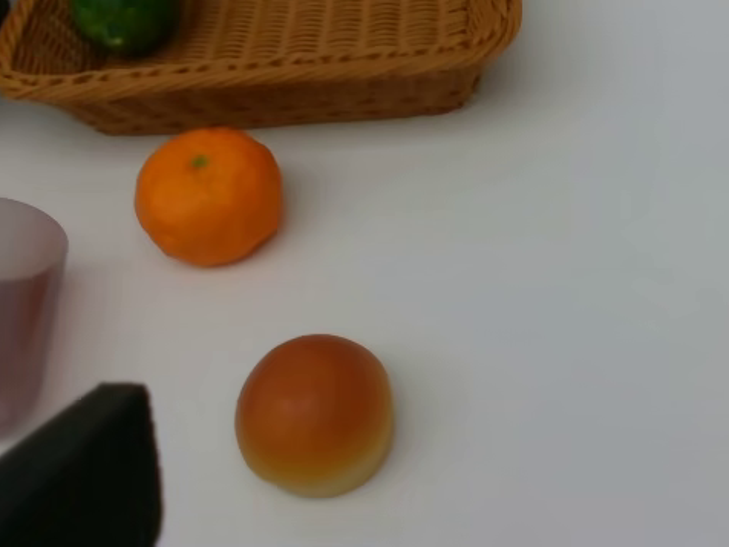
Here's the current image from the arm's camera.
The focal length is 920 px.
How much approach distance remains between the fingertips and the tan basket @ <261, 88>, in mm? 387 millimetres.
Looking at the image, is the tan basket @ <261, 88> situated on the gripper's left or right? Left.
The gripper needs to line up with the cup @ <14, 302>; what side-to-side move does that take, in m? Left by 0.213 metres.
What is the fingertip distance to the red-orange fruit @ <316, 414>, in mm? 265 millimetres.
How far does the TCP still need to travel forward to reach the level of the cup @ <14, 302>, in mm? 276 millimetres.
